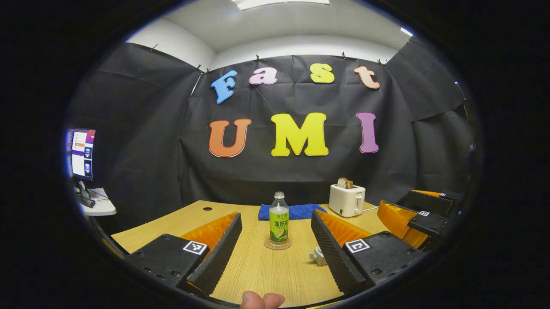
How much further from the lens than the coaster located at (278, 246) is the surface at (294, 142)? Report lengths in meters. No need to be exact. Just about 0.43 m.
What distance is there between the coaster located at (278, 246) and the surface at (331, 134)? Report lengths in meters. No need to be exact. Close to 0.69 m.
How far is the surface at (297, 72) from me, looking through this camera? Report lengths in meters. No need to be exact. The camera is 0.84 m from the surface at (297, 72).
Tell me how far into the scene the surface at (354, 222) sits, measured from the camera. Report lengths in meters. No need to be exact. 0.43 m from the camera.
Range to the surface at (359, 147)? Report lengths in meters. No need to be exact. It's 0.71 m away.
